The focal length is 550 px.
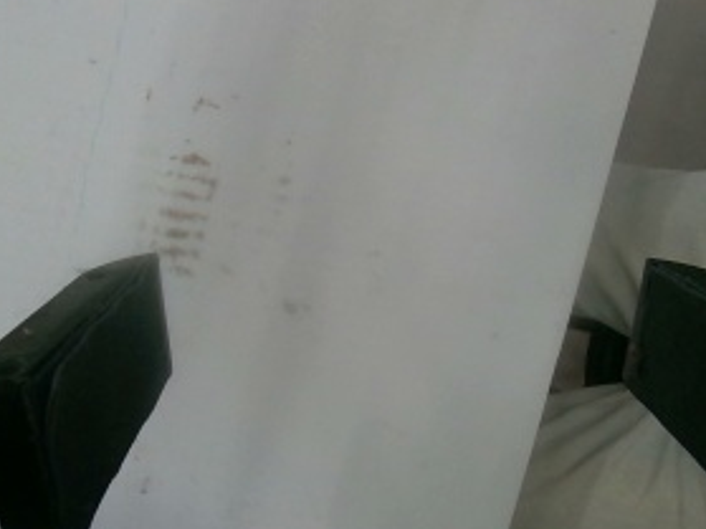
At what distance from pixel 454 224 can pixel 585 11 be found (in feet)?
0.48

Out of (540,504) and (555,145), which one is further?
(540,504)

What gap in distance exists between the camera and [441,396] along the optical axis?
33.2 centimetres

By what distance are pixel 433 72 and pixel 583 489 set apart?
0.37 metres

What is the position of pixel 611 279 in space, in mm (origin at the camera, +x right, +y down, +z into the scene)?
(223, 13, 479)

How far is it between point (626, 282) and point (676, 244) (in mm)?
49

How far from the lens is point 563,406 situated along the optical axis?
1.731 ft

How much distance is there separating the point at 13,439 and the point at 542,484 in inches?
19.10

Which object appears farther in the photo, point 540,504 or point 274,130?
point 540,504

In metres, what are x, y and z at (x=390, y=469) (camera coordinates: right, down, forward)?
(0.023, 0.124, 0.333)

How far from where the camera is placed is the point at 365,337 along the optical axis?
1.081 feet

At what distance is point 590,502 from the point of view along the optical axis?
0.46 metres

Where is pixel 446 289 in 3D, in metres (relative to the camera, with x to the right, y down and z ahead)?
(0.055, 0.015, 0.329)

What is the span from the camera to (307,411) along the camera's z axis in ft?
1.08

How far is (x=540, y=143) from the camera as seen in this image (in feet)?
1.07

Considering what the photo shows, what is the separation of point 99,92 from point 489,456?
0.32 metres

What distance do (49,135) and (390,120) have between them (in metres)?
0.20

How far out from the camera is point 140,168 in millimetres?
324

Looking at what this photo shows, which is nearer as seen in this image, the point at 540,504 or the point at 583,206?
the point at 583,206

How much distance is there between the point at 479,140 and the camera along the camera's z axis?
0.33 metres

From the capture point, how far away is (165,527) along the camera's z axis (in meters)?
0.33
